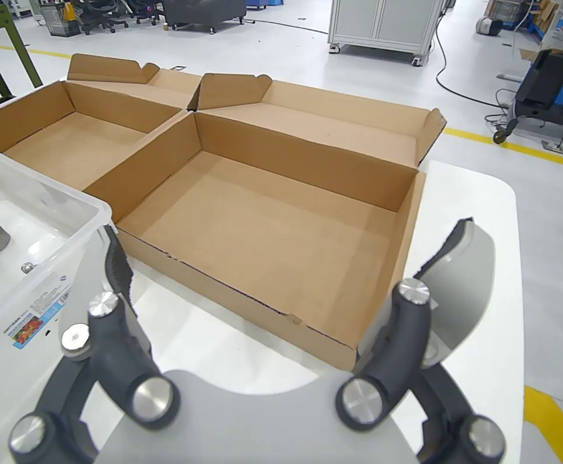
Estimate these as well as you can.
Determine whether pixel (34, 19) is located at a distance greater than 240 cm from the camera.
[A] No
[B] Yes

B

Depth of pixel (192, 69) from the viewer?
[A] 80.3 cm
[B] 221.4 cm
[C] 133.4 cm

B

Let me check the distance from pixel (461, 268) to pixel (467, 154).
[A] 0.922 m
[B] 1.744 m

B

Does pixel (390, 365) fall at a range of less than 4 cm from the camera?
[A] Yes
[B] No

B

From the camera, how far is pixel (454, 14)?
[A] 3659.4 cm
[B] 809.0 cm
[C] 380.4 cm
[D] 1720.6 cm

C

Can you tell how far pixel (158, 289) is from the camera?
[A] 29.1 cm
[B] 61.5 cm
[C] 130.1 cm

A

